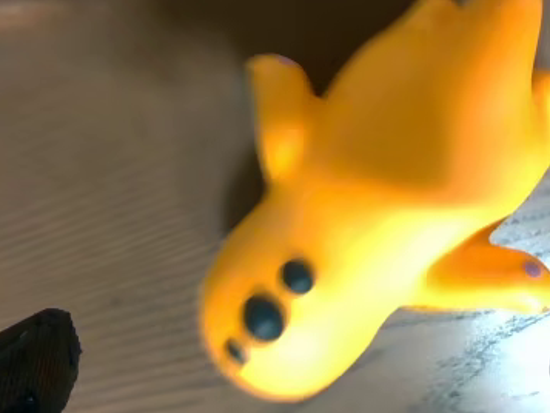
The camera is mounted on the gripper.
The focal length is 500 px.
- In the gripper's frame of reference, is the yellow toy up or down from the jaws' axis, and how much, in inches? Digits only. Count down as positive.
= -0.6
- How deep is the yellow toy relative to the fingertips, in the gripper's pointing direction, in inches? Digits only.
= 1.8
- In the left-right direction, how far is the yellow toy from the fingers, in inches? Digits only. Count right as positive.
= 1.0
